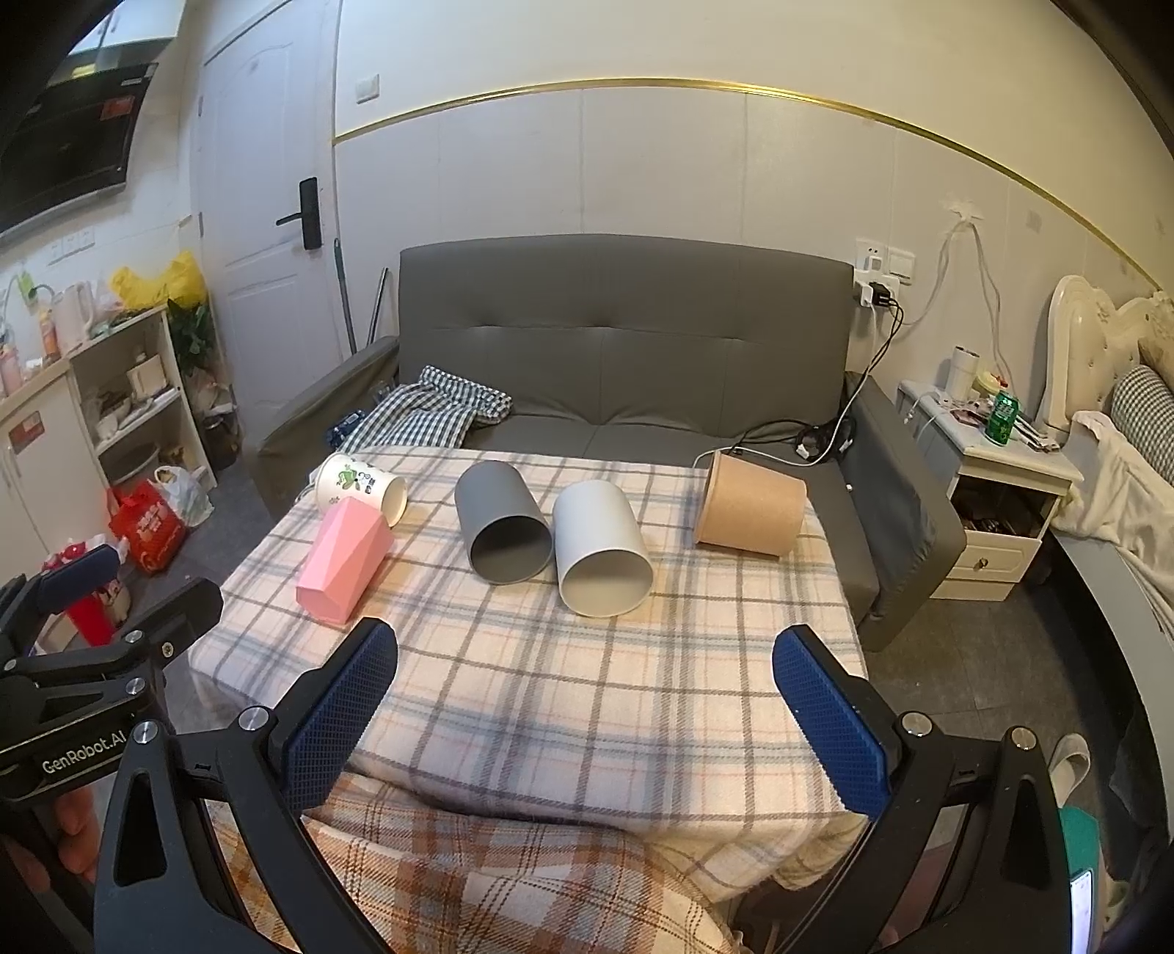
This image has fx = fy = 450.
> Quick one: is the grey cup at [483, 508] under 0.05m wide? Answer yes or no.
no
> The length of the grey cup at [483, 508] is what?
0.108m
> Can you tell how far the white cup at [344, 475] is from the camera?
0.396m
